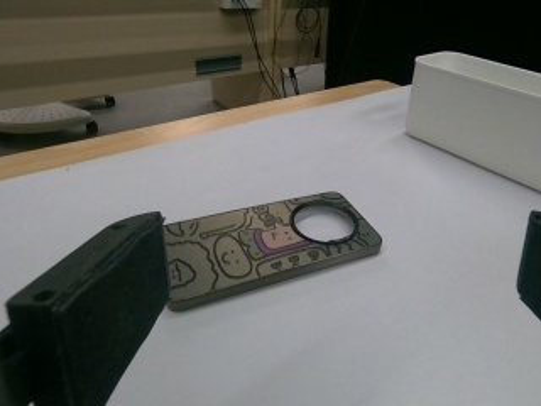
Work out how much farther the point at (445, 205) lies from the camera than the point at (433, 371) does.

The gap is 0.138 m.

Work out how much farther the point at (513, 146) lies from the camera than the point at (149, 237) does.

The gap is 0.285 m.

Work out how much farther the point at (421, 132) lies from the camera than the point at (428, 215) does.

The gap is 0.118 m.

